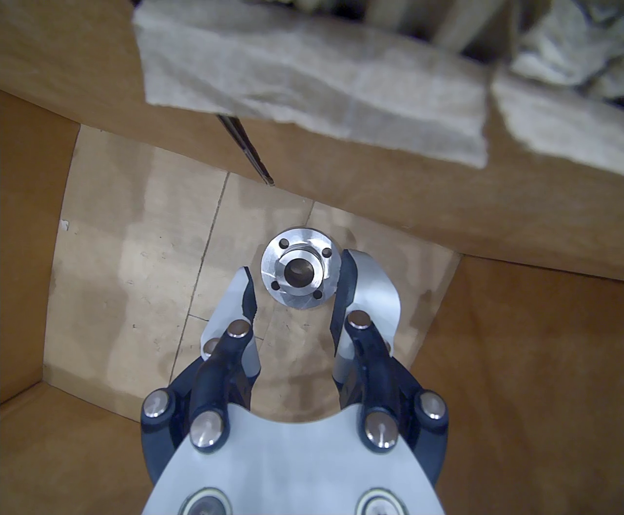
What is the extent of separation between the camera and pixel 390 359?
3.06 inches

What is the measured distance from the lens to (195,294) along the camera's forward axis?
0.18 metres

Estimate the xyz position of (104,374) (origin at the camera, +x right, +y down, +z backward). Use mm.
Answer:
(-167, 97, -190)

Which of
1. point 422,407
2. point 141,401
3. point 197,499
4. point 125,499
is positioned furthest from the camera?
point 141,401

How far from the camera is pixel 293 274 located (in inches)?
6.34

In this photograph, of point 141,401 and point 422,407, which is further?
point 141,401

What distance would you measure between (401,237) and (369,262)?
7.3cm

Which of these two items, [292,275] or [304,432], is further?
[292,275]

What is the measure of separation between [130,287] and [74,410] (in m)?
0.12

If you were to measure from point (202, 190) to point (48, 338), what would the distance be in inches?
7.13

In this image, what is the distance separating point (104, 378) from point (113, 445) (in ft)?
0.17

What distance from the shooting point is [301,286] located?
16.1 centimetres

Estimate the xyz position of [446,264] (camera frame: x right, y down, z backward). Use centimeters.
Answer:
(10.2, 0.5, -16.9)

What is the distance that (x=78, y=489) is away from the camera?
0.460 feet

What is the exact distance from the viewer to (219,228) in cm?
17.1

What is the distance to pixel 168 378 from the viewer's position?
18.9 cm

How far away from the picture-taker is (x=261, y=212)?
168 mm

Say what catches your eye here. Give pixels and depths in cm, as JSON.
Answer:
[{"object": "round metal flange", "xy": [299, 274], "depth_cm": 16.1}]
